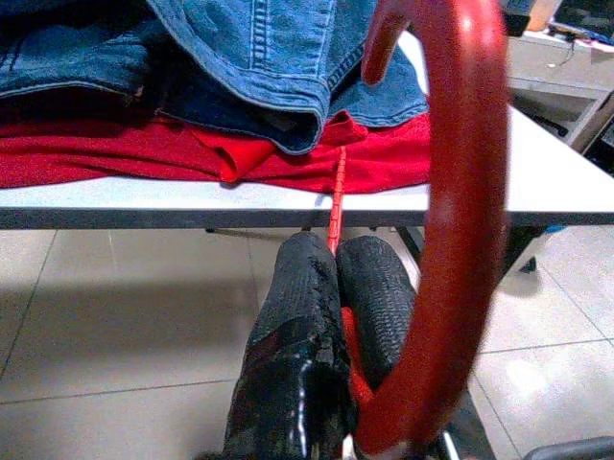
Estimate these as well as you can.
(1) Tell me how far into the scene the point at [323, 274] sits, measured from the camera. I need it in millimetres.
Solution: Looks like 70 mm.
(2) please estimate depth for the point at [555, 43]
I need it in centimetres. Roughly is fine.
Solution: Close to 100 cm.
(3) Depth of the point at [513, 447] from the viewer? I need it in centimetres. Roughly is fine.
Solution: That's 87 cm.
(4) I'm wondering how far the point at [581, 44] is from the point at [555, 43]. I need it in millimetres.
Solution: Straight line: 84 mm.
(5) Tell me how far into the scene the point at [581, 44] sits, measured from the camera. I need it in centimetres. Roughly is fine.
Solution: The point at [581, 44] sits about 102 cm away.
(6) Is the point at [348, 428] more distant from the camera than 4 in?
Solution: No
